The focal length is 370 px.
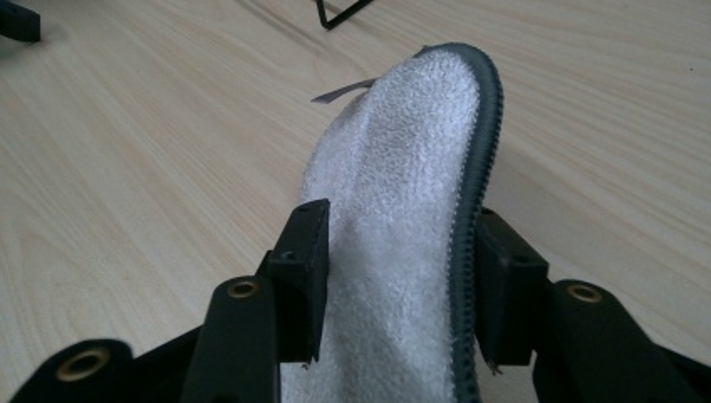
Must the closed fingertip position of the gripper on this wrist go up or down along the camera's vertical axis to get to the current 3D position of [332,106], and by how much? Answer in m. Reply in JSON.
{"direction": "up", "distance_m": 0.059}

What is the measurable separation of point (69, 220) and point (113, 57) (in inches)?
4.88

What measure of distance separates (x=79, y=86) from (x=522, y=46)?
0.275 metres

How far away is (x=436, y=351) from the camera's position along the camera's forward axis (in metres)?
0.074

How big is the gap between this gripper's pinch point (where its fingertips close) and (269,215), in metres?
0.078

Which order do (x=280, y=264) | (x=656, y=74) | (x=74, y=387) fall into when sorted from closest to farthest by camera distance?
1. (x=74, y=387)
2. (x=280, y=264)
3. (x=656, y=74)

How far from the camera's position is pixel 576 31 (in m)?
0.209

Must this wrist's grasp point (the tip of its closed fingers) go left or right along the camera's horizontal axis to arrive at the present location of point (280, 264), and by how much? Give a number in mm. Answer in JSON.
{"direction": "left", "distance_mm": 23}

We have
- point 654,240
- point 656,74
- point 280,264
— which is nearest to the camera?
point 280,264

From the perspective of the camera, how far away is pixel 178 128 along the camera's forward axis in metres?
0.206

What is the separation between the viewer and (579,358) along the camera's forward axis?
0.051 metres

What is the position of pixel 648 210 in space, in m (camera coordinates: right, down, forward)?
(0.125, 0.004, 0.154)

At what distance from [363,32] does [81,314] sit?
0.694ft

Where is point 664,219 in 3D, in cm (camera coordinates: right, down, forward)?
(13.0, 0.8, 15.2)

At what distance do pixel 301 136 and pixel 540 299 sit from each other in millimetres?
150

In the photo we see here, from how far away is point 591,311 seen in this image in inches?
2.40

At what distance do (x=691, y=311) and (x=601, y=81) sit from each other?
117mm

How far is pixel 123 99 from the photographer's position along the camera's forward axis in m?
0.223

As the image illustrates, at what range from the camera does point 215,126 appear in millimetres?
204

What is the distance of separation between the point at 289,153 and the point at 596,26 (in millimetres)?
191

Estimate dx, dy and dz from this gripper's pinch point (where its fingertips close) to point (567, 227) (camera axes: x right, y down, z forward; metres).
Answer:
(0.082, 0.005, 0.042)

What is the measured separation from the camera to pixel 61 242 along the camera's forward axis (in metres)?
0.178

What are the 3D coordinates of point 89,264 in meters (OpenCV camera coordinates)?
(-0.125, 0.030, 0.171)

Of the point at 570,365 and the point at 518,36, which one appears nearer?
the point at 570,365

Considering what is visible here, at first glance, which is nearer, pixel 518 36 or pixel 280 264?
pixel 280 264

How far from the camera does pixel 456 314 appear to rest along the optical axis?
0.075m

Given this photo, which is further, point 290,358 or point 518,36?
point 518,36
